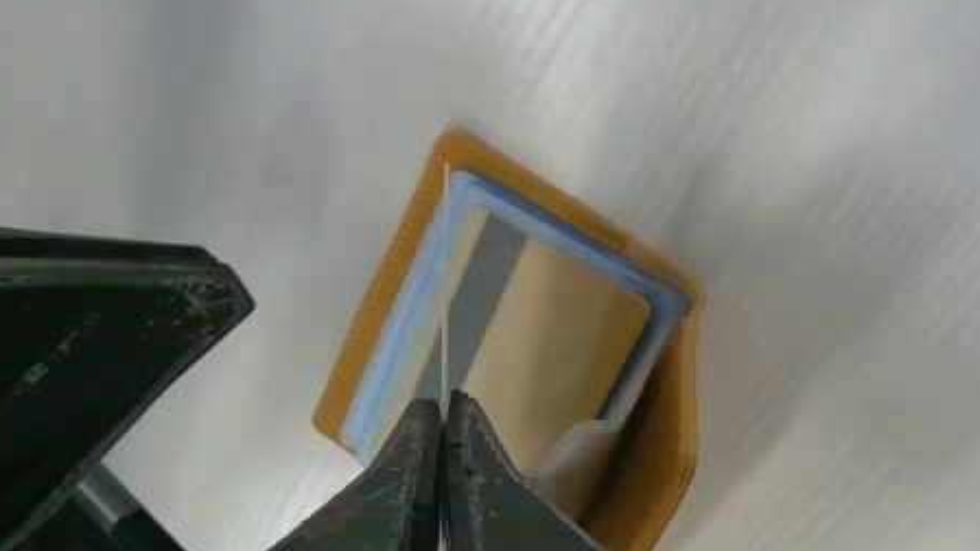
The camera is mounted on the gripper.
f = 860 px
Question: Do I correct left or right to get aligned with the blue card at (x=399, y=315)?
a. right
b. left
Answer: b. left

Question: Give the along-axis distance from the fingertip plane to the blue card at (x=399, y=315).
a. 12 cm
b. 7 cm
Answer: b. 7 cm

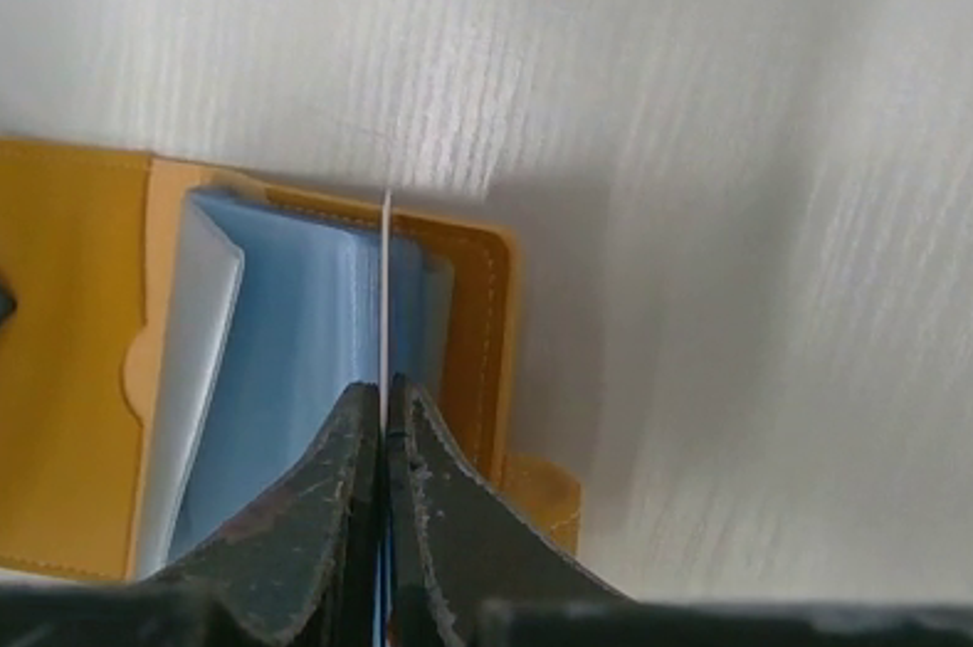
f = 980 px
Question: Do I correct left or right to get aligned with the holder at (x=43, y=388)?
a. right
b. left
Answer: b. left

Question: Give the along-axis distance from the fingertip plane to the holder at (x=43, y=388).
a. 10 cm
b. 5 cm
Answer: b. 5 cm

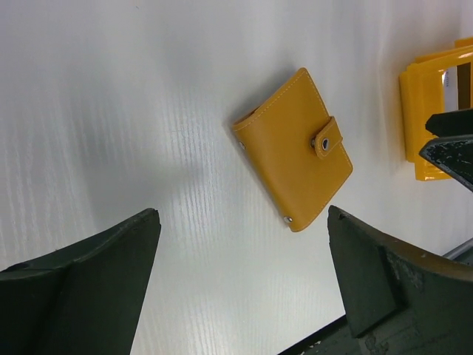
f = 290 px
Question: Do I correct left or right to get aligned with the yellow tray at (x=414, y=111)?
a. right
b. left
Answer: a. right

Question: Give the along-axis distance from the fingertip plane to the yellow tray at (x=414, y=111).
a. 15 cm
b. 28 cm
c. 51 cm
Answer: a. 15 cm

